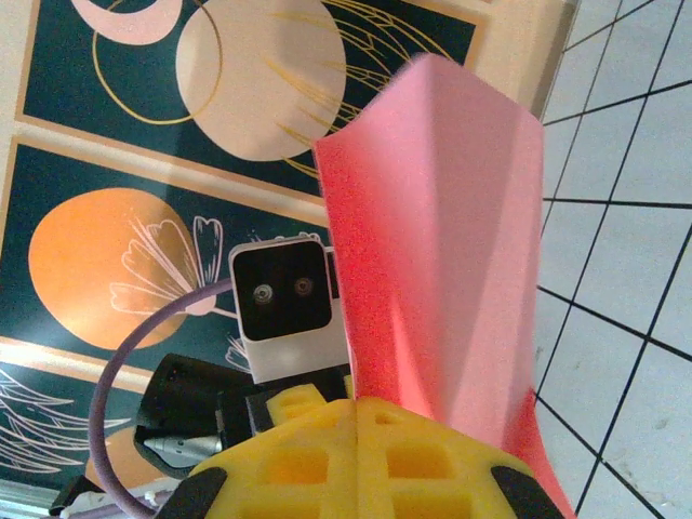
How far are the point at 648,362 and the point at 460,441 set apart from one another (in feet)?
1.035

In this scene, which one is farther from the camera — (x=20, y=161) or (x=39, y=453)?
(x=39, y=453)

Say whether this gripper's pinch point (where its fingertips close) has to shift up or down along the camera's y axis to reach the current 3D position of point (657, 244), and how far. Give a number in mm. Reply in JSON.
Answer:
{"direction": "up", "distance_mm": 49}

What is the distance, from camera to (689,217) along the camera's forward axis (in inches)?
12.04

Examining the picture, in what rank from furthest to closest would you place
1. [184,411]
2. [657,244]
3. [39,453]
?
[39,453]
[657,244]
[184,411]

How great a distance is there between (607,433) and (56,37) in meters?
0.837

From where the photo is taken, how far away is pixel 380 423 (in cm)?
7.9

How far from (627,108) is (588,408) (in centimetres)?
28.3

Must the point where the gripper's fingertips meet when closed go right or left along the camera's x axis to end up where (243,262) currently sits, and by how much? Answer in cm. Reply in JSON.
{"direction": "left", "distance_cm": 4.6}

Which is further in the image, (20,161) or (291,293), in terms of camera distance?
(20,161)

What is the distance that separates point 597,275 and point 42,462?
0.943 metres

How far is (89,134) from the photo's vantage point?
2.133 feet

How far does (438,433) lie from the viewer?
2.84 inches

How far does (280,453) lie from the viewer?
2.75 inches

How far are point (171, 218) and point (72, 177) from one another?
16.6 centimetres

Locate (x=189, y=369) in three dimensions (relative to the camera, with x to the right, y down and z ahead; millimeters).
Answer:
(-93, 63, 255)

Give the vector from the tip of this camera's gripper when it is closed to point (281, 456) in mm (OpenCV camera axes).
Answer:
(-13, -3, -23)

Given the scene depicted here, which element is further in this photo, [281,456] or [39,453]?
[39,453]

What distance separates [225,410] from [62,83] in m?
0.681

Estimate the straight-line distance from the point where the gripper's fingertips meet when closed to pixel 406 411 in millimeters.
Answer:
17

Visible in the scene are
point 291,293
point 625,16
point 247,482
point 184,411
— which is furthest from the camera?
point 625,16

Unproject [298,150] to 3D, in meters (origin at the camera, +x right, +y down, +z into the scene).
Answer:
(-0.072, -0.174, 0.656)

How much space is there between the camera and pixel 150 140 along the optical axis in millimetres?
650

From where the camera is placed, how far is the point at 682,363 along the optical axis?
0.282 meters

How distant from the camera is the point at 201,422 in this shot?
0.239 meters

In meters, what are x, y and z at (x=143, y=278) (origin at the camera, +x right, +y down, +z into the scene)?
(-0.329, 0.023, 0.692)

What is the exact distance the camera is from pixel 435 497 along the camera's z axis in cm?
5.7
